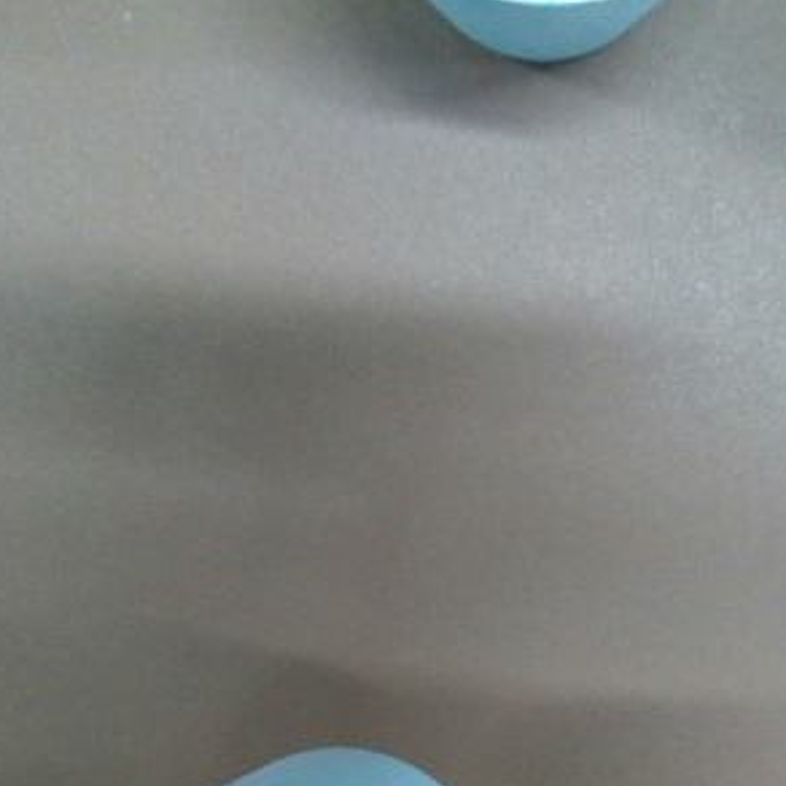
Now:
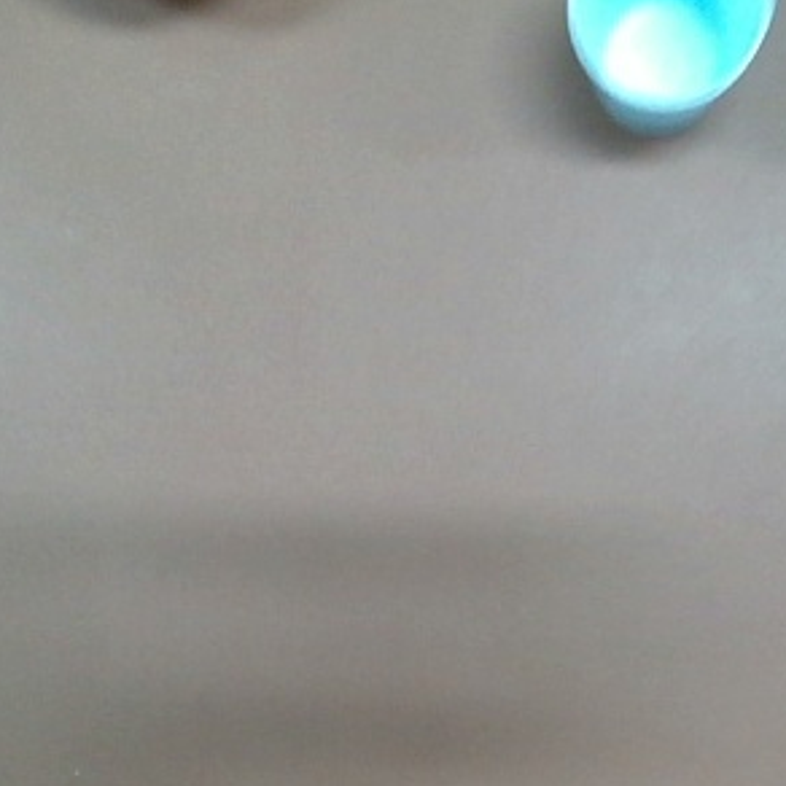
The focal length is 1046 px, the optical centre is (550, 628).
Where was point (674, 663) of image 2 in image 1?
out of view
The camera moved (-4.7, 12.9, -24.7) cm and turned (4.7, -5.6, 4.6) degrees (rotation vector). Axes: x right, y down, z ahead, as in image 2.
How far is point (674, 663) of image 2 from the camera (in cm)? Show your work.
In image 1: out of view, so can't triangulate
Estimated depth ≈ 52.9 cm
